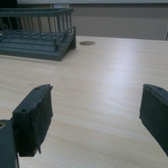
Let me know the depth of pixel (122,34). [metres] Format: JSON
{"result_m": 1.684}

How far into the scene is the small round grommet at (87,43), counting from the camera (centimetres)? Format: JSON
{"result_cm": 45.9}

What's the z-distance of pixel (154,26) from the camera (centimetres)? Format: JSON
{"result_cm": 153.5}

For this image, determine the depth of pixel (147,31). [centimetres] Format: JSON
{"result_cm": 158.5}

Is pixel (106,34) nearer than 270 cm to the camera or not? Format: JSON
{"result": true}

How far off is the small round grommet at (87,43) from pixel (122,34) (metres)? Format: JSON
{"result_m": 1.365}

